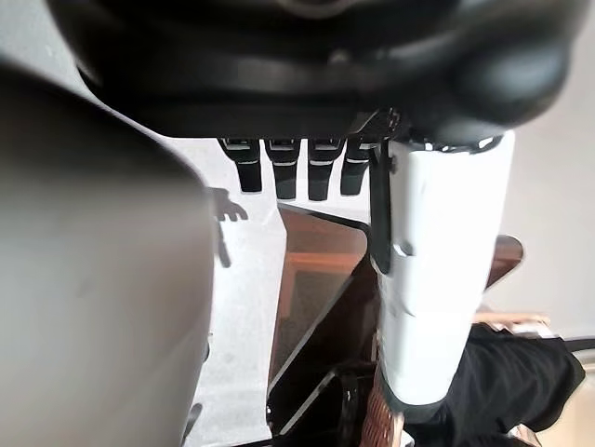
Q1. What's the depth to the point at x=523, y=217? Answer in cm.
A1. 94.2 cm or so.

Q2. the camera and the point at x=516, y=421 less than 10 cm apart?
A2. no

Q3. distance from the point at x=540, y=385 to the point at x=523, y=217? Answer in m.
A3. Around 0.793 m, point to point.

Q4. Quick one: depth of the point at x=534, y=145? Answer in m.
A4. About 0.971 m from the camera.

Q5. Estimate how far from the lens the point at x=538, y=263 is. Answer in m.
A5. Approximately 0.955 m.

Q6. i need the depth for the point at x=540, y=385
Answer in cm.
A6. The point at x=540, y=385 sits about 30.6 cm away.

